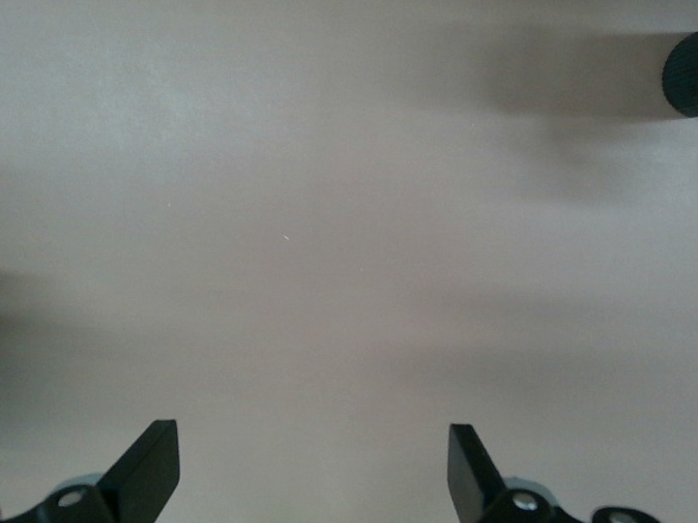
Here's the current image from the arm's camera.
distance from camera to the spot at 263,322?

59.3 cm

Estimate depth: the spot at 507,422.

61.6 cm

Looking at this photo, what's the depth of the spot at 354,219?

56.9 cm

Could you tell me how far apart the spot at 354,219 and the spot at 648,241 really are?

36.8 cm

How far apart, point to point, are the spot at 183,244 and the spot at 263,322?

14.0 cm

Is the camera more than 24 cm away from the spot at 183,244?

Yes

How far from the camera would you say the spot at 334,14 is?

52.6 cm

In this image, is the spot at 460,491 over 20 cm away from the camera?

No

